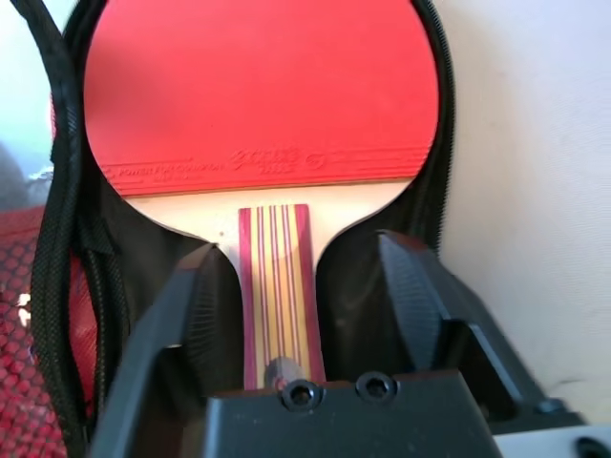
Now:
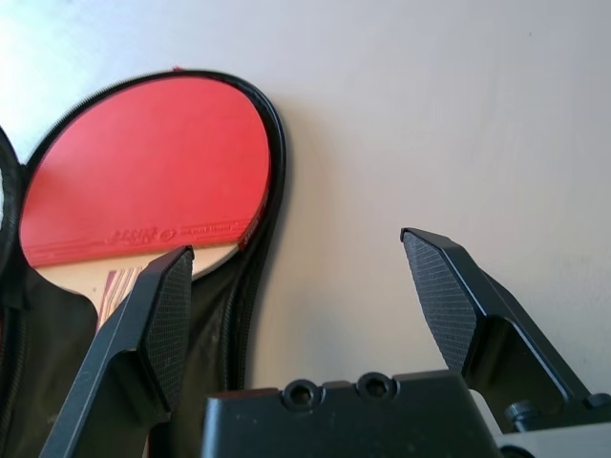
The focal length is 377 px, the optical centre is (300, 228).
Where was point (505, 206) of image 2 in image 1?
out of view
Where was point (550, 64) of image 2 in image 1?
out of view
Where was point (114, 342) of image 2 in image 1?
on the gripper
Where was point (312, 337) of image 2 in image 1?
[514, 323]
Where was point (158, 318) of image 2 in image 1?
on the gripper
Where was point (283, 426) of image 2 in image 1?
on the gripper
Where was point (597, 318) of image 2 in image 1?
out of view
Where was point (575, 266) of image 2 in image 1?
out of view
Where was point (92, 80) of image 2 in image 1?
out of view
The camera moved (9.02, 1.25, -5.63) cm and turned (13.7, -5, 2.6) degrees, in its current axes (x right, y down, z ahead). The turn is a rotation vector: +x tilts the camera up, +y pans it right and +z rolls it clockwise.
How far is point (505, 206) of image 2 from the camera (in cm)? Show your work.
Same point in image 1: out of view, so can't triangulate
Depth by eye ≈ 18.4 cm
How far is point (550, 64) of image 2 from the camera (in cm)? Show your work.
Same point in image 1: out of view, so can't triangulate
Depth by eye ≈ 21.5 cm
